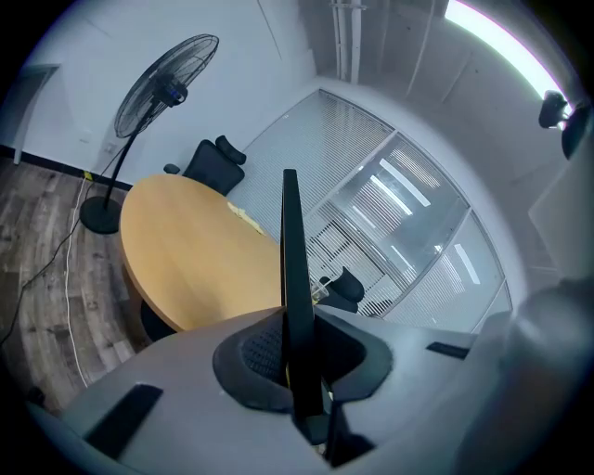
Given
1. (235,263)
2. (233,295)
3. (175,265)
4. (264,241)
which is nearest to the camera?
(175,265)

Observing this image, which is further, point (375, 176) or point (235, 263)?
point (375, 176)

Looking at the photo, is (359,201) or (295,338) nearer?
(295,338)

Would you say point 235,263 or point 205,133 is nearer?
point 235,263

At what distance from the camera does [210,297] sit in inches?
11.22

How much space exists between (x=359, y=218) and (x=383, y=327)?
46.72 inches

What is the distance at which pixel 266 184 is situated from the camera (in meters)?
1.302

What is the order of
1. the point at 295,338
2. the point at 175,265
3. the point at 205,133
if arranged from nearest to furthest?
the point at 295,338 < the point at 175,265 < the point at 205,133

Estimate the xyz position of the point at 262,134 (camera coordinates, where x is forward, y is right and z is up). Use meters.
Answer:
(1.382, -0.411, 1.189)

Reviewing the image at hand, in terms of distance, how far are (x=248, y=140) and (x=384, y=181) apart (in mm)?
1509

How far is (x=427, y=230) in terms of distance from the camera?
98.4 cm

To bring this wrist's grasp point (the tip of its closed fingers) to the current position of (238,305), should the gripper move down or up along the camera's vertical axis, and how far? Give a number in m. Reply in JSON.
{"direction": "down", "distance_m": 0.134}

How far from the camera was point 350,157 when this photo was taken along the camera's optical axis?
1.156 m

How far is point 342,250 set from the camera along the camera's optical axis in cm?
113.8

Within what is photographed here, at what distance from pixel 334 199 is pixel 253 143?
1.133 m

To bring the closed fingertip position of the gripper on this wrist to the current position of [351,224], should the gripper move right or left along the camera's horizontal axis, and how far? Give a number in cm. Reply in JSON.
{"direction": "right", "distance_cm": 44.5}

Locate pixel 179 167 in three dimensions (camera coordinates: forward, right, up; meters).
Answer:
(1.105, -1.222, 0.717)

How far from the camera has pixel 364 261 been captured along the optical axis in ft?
3.588

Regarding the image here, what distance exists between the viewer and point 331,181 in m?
1.175

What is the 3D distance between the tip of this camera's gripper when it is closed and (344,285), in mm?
918

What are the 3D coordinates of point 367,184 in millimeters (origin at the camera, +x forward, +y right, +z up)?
(1131, 618, 468)

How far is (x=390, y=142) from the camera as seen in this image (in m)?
1.093

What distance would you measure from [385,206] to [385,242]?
31.6 centimetres

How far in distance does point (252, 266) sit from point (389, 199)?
1.208m

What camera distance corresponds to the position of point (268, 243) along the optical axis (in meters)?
0.964

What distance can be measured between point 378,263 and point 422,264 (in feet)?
1.411

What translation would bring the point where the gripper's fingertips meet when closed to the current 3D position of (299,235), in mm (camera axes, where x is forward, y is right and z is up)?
(1, -7, 54)
